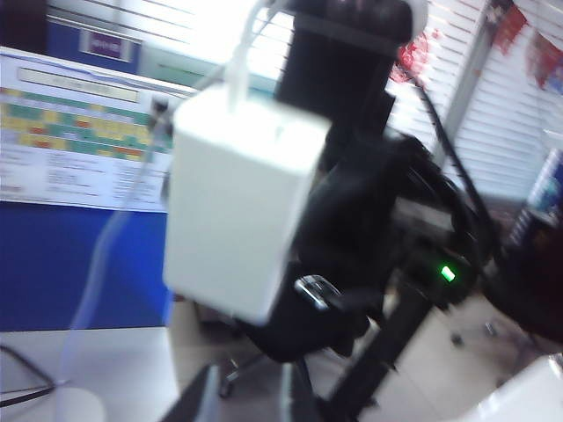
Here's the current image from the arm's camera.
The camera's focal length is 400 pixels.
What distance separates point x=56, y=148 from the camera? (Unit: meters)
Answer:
0.577m
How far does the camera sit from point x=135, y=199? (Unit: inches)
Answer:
25.0in
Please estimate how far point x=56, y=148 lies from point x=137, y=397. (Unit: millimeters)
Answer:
380mm
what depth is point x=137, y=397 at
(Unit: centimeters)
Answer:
58.4cm
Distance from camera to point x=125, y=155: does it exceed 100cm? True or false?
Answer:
false
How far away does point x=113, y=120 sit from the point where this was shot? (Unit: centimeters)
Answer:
58.4cm
